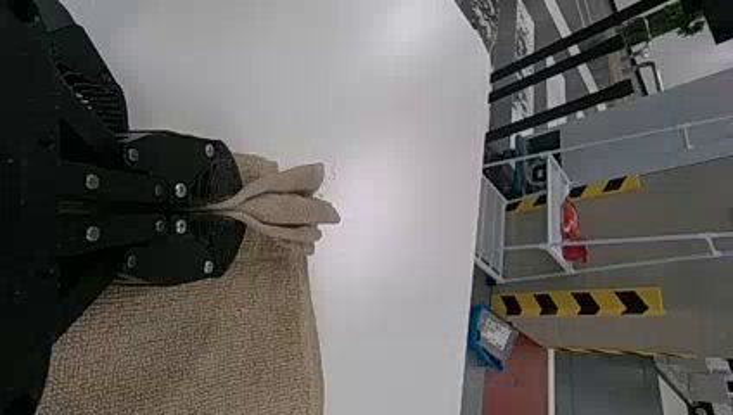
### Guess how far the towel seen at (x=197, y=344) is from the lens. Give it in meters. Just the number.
0.2

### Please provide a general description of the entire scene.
A black gripper at the left pinches a tan, textured cloth above a smooth white surface. Beyond that surface, the background appears turned sideways and contains white metal framing, yellow-and-black striped markings, a red item and a blue container. Some greenery is visible near the upper right corner.

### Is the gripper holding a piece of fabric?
Yes, it is.

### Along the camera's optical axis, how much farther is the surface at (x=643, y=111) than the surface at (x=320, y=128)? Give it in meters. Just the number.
1.8

